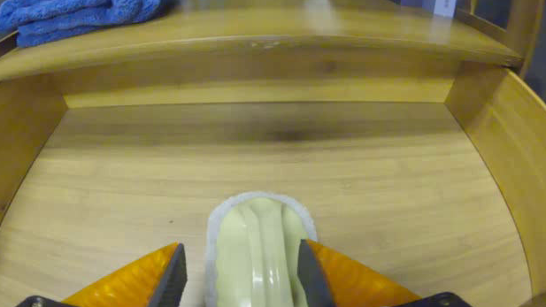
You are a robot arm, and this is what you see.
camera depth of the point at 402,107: 33.3 cm
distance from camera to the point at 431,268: 18.1 cm
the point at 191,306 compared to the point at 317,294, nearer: the point at 317,294
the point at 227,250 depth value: 15.2 cm
